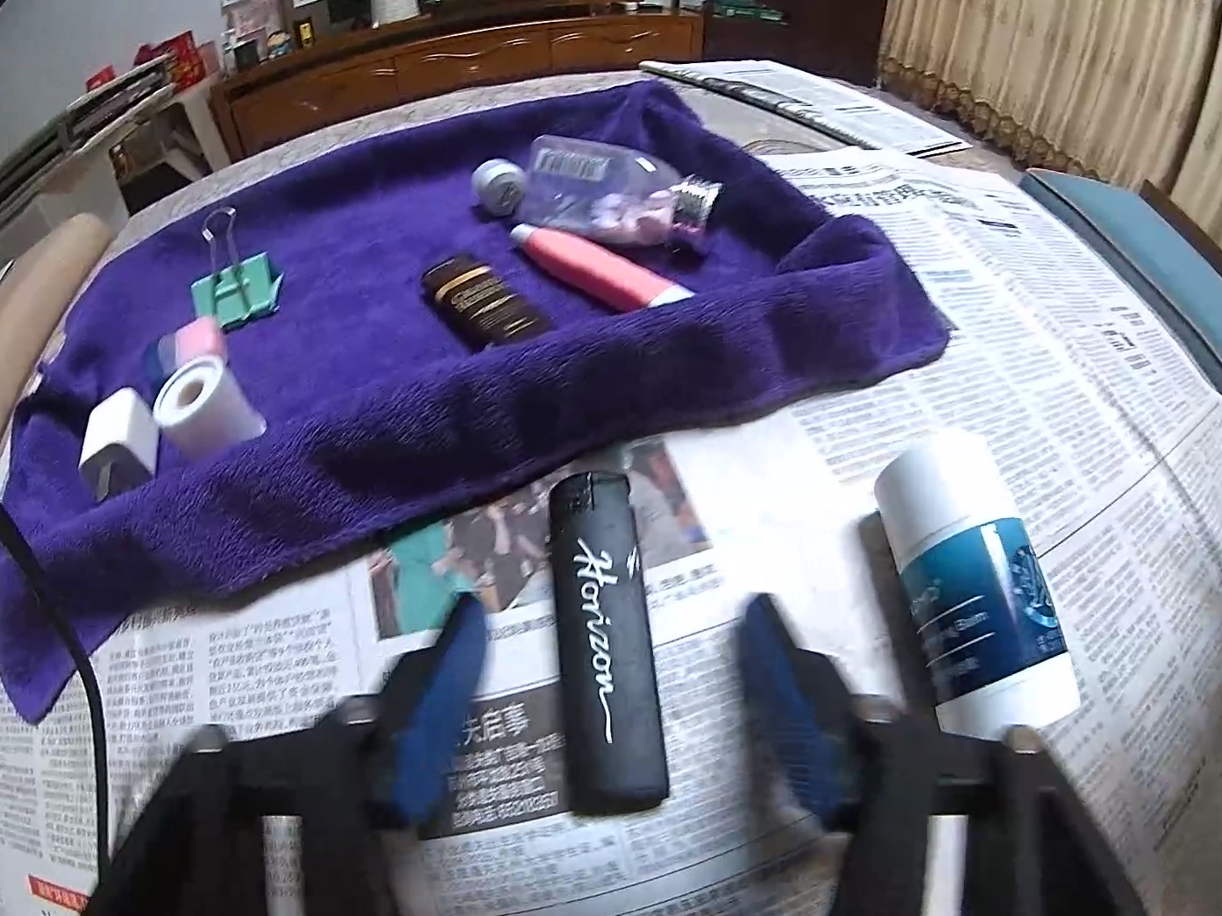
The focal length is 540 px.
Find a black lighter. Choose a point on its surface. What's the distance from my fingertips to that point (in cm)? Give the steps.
Where the fingertips would meet: at (612, 609), depth: about 13.1 cm
Black lighter: at (614, 750), depth: about 9.8 cm
Forward = object depth - fingertip depth = 9.8 - 13.1 = -3.3 cm
Right of the fingertips: about 0.0 cm
Down from the fingertips: about 2.2 cm
Straight-line distance = sqrt(forward^2 + right^2 + down^2) = sqrt((-3.3)^2 + 0.0^2 + 2.2^2) = 4.0 cm
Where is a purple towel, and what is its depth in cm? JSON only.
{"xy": [391, 426], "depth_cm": 11.7}
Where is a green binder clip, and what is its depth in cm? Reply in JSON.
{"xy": [239, 292], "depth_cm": 18.2}
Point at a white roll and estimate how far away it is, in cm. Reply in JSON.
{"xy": [206, 415], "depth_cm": 12.5}
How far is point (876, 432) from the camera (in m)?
0.158
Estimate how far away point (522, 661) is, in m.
0.118
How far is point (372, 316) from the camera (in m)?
0.183
